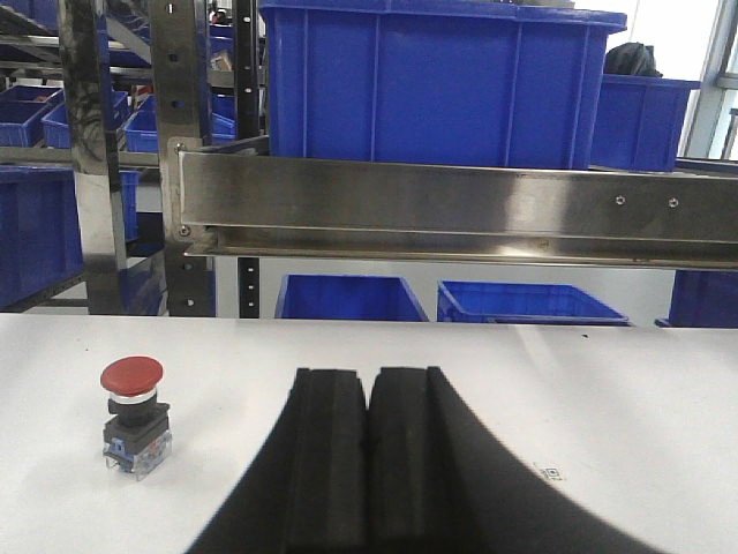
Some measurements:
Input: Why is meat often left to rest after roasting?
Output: Resting lets the juices settle back through the meat, so less is lost when it is cut.
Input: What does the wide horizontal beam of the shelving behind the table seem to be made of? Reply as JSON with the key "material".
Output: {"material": "metal"}
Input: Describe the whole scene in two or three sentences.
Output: A dark gripper reaches over a white table, where a small part with a round red top stands on the left. Behind the table is a metal shelving rack holding many blue plastic bins and crates.
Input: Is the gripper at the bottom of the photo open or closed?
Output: Closed, or very nearly
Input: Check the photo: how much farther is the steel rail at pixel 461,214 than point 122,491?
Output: Approx. 207 mm.
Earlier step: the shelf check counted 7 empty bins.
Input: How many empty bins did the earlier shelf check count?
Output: 7 bins
